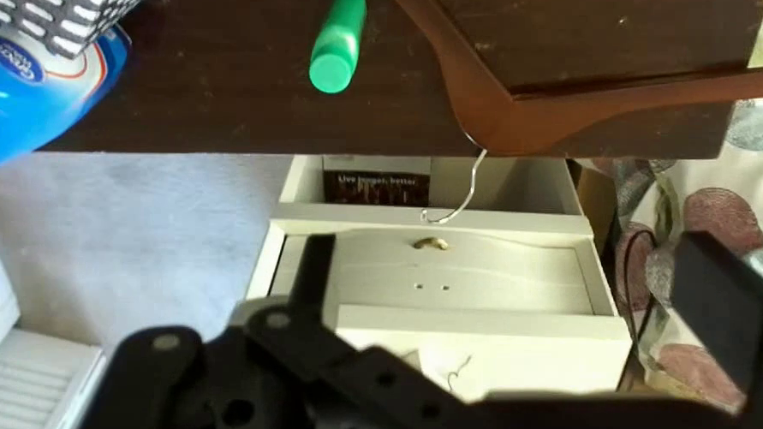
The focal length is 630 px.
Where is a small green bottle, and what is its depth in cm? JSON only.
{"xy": [336, 54], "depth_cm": 32.6}
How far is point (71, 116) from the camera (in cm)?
36.6
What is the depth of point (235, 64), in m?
0.437
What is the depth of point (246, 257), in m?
1.592
